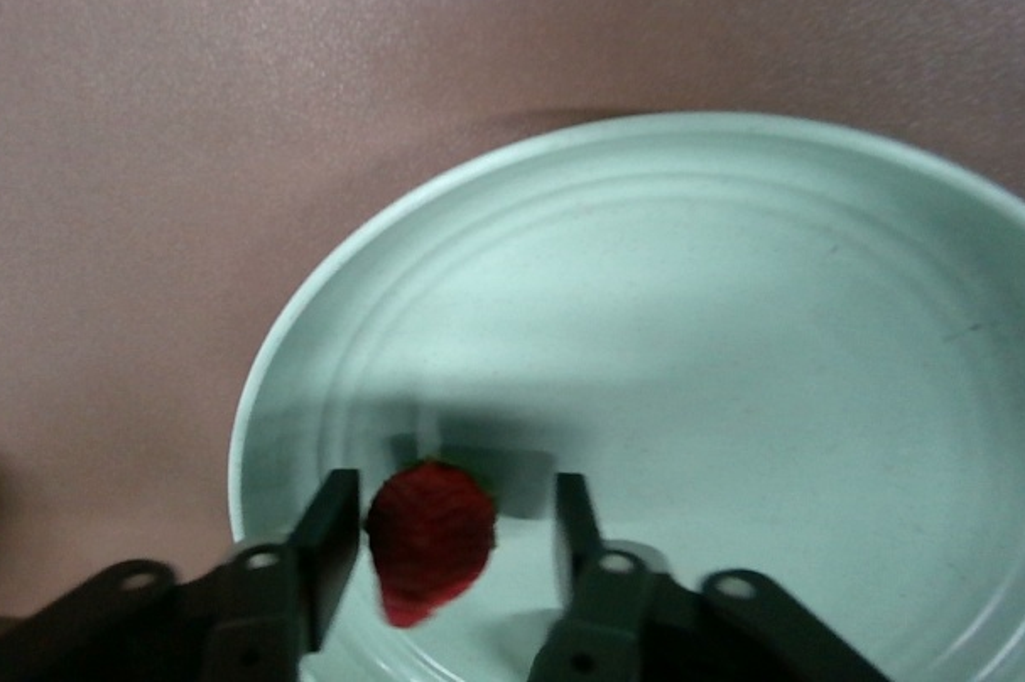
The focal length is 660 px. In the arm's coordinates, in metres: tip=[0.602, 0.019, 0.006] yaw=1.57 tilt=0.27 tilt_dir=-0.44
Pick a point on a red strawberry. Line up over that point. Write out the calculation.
Red strawberry: at (429, 525)
Spot straight below the gripper: (455, 531)
Offset right in the image ≈ -0.002 m
Offset up in the image ≈ 0.015 m
Image right, in the arm's axes = (cos(yaw), sin(yaw)) = (cos(1.57), sin(1.57)) = (0.001, 1.000)
Image up, in the arm's axes = (-sin(yaw), cos(yaw)) = (-1.000, 0.001)
Move = offset right · image right + offset up · image up = -0.002 · (0.001, 1.000) + 0.015 · (-1.000, 0.001) = (-0.015, -0.002) m
Goal = tip + move = (0.602, 0.019) + (-0.015, -0.002) = (0.587, 0.017) m
Length of the move = √((-0.015)² + (-0.002)²) = 0.015 m
Lined up before moving (within 0.02 m)? 0.015 < 0.02, so yes
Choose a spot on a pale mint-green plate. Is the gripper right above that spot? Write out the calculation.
Pale mint-green plate: at (748, 319)
Spot straight below the gripper: (455, 531)
Offset right in the image ≈ 0.067 m
Offset up in the image ≈ 0.056 m
Image right, in the arm's axes = (cos(yaw), sin(yaw)) = (cos(1.57), sin(1.57)) = (0.001, 1.000)
Image up, in the arm's axes = (-sin(yaw), cos(yaw)) = (-1.000, 0.001)
Move = offset right · image right + offset up · image up = 0.067 · (0.001, 1.000) + 0.056 · (-1.000, 0.001) = (-0.056, 0.067) m
Goal = tip + move = (0.602, 0.019) + (-0.056, 0.067) = (0.546, 0.086) m
Length of the move = √((-0.056)² + 0.067²) = 0.087 m
Lined up (within 0.02 m)? 0.087 ≥ 0.02, so no
